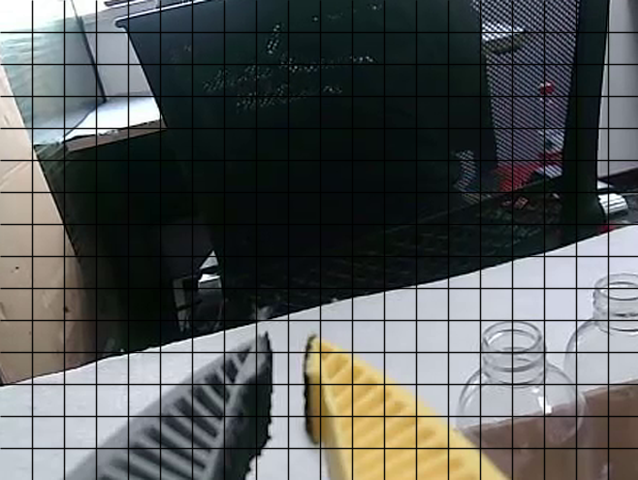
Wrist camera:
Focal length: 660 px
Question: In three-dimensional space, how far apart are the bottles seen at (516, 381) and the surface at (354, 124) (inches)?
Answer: around 18.7in

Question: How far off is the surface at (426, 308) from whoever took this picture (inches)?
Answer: around 17.1in

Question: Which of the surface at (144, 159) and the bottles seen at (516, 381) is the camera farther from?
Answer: the surface at (144, 159)

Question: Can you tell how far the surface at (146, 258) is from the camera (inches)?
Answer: around 65.6in

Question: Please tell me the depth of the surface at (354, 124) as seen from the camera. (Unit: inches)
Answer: around 25.3in

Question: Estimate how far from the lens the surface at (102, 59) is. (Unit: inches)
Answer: around 69.6in

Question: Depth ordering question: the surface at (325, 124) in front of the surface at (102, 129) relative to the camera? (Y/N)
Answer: Y

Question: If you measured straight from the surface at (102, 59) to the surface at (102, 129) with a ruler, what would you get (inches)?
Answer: around 18.5in

